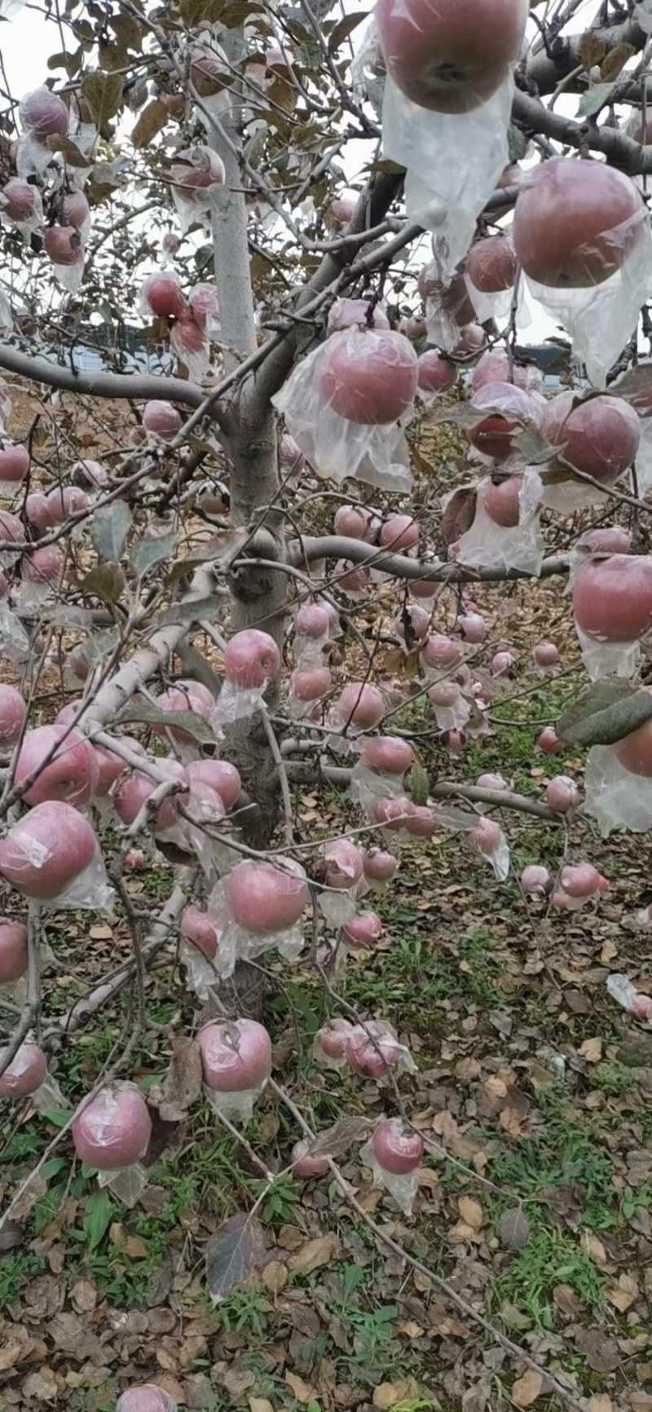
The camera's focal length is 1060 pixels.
Does the tree branch @ (404, 562) surpass 2 centimeters in width? Write 1 for yes and 0 for no. -> 1
need width of the wrinkled plastic bag @ (447, 163)
In centimetres, please. Roughly is fine. Number only. -> 10
Which is nearer to the camera, would you say: the green leaf @ (171, 719) or the tree branch @ (404, 562)? -> green leaf
Judging from the image, how far is the green leaf @ (171, 719) from the wrinkled plastic bag @ (447, 163)? In centimetres, please. Roughly is fine. Number only. -> 43
